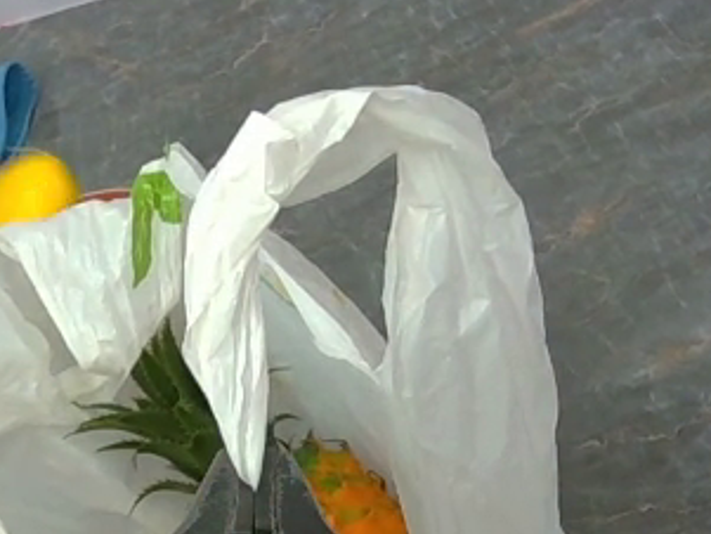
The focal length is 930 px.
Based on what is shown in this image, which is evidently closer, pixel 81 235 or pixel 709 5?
pixel 81 235

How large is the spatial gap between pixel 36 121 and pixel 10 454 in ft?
1.564

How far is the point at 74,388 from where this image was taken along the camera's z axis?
396mm

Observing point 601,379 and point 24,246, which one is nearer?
point 24,246

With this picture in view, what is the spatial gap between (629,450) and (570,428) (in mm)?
32

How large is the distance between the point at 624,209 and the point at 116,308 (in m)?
0.318

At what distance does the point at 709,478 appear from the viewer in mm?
466

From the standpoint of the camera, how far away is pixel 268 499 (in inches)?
4.80

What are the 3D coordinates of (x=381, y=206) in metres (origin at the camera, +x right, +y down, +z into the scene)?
(0.016, -0.038, 0.617)

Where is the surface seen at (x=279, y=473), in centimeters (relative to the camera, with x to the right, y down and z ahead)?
(-1.1, 3.0, 13.3)

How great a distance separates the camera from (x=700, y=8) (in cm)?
63.0

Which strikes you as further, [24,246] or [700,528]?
[700,528]

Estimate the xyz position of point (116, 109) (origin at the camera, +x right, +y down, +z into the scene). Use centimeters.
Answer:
(-19.4, -12.7, 74.7)

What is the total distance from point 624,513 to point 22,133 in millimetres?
561

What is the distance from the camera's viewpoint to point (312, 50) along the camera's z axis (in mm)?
717

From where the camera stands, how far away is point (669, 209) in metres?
0.556

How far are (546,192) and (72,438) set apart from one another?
0.332m

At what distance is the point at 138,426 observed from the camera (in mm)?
410

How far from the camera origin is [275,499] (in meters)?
0.121

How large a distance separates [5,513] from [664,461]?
1.061ft

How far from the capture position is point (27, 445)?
14.56 inches

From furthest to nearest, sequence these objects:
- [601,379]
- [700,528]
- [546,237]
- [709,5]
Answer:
[709,5]
[546,237]
[601,379]
[700,528]

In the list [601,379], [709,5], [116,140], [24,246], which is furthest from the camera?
[116,140]
